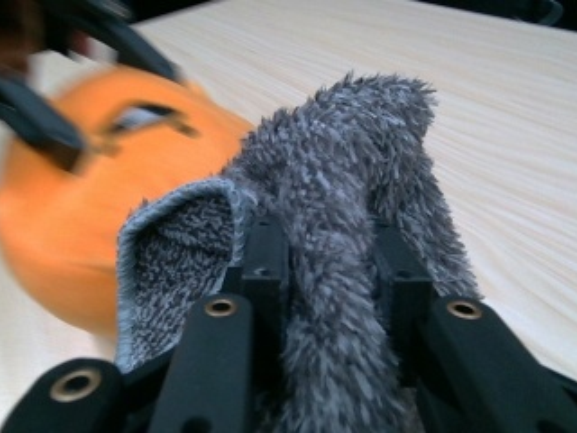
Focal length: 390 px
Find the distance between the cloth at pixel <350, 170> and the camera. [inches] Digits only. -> 3.7
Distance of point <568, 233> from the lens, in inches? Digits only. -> 8.6
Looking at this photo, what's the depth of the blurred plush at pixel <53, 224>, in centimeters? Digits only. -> 13.1
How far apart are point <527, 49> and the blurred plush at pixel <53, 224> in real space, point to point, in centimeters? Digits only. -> 45.6
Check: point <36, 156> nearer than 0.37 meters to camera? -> yep
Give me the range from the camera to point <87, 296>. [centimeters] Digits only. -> 12.7
